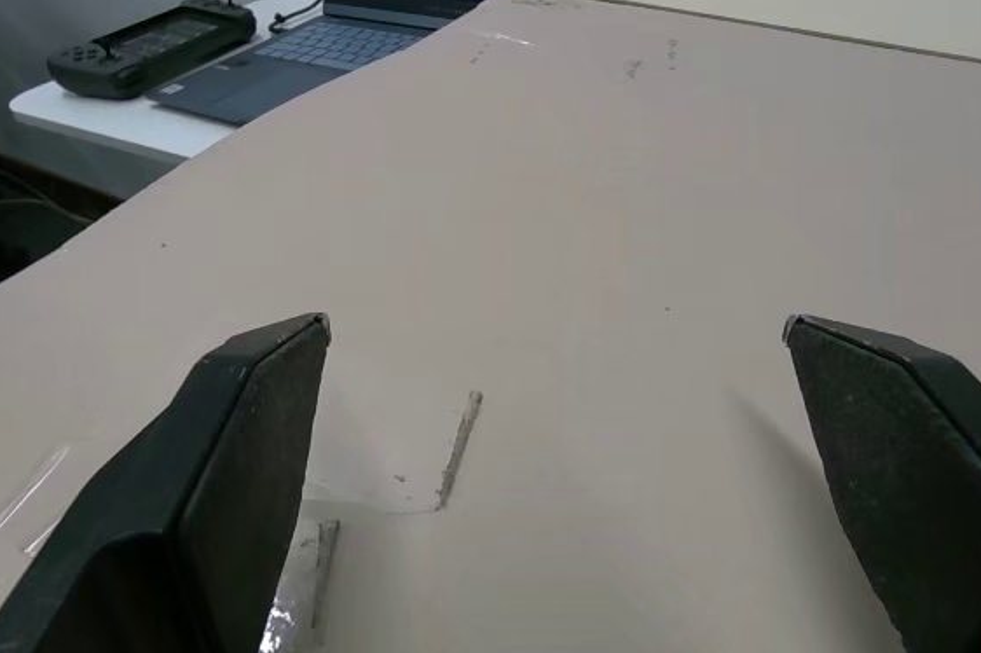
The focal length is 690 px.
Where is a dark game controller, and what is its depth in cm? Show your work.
Pixel: (149, 44)
Edge pixels: (63, 88), (250, 12)
Apparent size = √((250 − 63)² + (88 − 12)²) = 202 px
Actual size ≈ 20.5 cm
Distance from the camera = focal length × actual size ÷ apparent size = 690 × 20.5 ÷ 202 = 70.0 cm
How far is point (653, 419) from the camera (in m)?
0.125
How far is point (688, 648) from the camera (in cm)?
9.3
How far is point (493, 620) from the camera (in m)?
0.097
